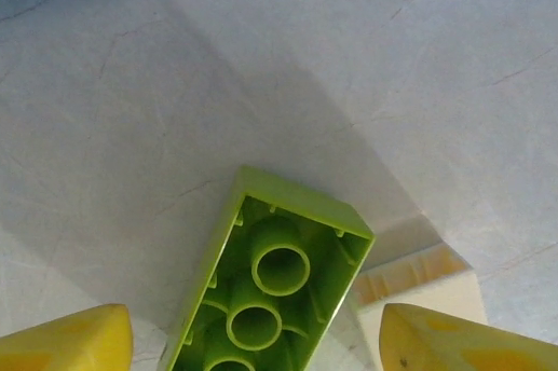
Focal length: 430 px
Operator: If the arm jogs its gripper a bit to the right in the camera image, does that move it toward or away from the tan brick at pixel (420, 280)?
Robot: toward
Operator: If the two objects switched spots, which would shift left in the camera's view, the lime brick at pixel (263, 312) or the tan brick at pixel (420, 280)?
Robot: the tan brick
